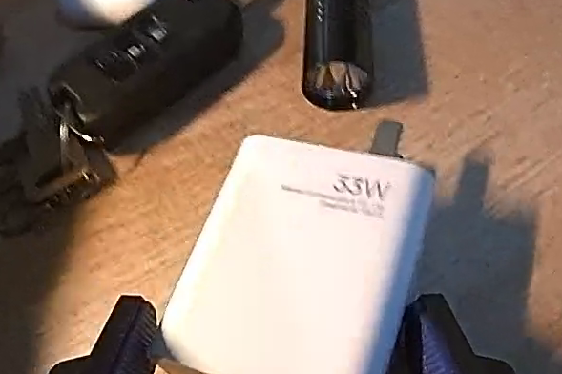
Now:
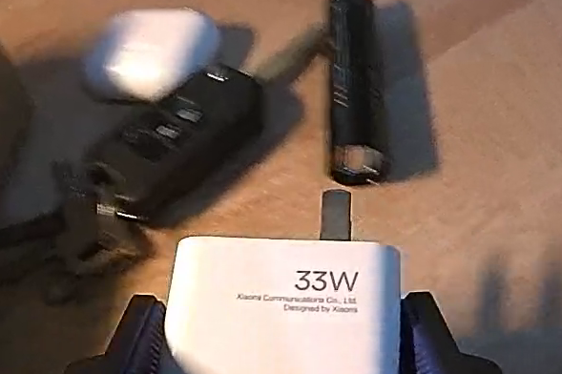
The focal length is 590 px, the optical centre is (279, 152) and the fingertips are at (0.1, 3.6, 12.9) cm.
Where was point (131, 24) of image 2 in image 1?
out of view
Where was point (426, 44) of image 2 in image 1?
out of view
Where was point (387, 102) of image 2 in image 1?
[373, 25]
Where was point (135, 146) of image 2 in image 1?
[105, 69]
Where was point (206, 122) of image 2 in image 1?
[175, 41]
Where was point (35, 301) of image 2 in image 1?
out of view
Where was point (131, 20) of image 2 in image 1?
out of view
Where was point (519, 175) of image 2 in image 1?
[516, 104]
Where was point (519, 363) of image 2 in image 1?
[513, 306]
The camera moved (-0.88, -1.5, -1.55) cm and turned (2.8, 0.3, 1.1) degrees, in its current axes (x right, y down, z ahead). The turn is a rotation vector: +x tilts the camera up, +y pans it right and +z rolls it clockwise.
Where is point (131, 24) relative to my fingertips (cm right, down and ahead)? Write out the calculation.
Same point in image 1: out of view, so can't triangulate
Depth by eye ~ 23.6 cm
Right of the camera ~ -6.2 cm
Down from the camera ~ -5.3 cm
From the fingertips = (right, down, depth) - fingertips = (-6.2, -5.3, 23.6) - (0.1, 3.6, 12.9) = (-6.3, -8.9, 10.7) cm
Between the fingers? no
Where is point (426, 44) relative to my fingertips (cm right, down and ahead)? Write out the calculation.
Same point in image 1: out of view, so can't triangulate
Depth by eye ~ 22.7 cm
Right of the camera ~ 5.9 cm
Down from the camera ~ -4.3 cm
From the fingertips = (right, down, depth) - fingertips = (5.9, -4.3, 22.7) - (0.1, 3.6, 12.9) = (5.8, -7.9, 9.8) cm
Between the fingers? no
